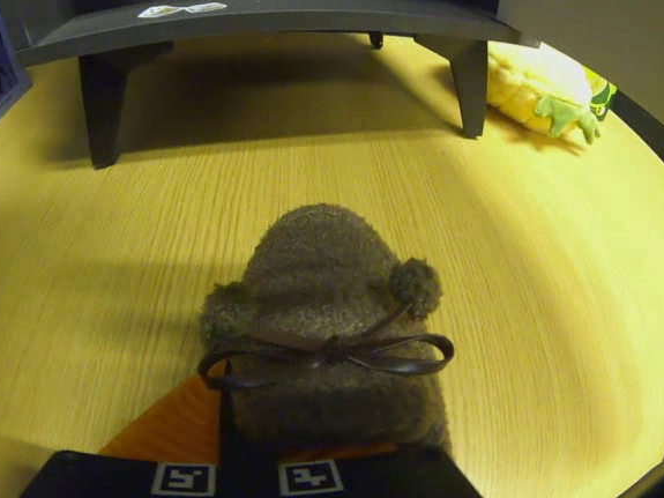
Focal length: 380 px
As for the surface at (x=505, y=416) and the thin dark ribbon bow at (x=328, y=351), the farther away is the surface at (x=505, y=416).
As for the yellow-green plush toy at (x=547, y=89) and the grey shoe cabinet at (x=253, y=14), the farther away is the yellow-green plush toy.
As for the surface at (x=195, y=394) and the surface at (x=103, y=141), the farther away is the surface at (x=103, y=141).
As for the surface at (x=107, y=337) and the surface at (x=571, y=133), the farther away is the surface at (x=571, y=133).
